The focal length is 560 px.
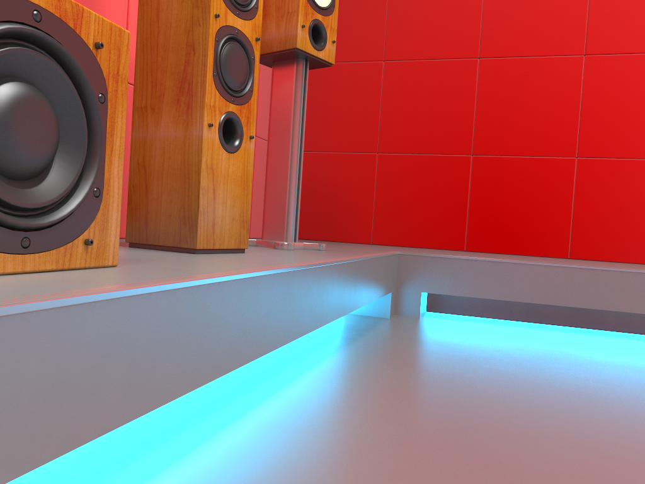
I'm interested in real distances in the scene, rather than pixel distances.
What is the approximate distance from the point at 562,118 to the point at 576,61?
28 centimetres

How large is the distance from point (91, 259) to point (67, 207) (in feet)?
0.30

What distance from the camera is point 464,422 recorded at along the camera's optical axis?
100 cm

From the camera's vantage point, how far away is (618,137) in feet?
8.82

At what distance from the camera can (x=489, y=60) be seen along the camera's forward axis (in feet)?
9.41

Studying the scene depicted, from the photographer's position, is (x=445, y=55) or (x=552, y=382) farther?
(x=445, y=55)

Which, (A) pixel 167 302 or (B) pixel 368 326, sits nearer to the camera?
(A) pixel 167 302

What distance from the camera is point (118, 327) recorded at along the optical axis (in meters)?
0.59

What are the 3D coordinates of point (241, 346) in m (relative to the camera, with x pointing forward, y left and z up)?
(0.89, 0.13, -0.17)

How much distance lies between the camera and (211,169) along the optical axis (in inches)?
51.5

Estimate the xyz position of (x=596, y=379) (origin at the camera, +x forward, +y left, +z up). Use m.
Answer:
(1.37, -0.67, -0.34)

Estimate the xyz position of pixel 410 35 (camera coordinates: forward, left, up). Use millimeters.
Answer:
(2991, -471, 1105)

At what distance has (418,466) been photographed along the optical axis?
0.80m

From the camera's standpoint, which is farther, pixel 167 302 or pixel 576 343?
pixel 576 343

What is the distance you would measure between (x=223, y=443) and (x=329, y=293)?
55 cm

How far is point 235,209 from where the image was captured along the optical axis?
140 cm

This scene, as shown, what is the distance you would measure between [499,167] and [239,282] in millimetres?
2286

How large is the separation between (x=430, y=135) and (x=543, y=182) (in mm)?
618

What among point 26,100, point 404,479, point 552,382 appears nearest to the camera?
point 26,100

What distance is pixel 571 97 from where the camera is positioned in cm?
275

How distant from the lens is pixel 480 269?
212 centimetres

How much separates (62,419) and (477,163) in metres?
2.65

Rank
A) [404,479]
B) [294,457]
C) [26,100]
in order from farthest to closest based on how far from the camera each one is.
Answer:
[294,457] → [404,479] → [26,100]
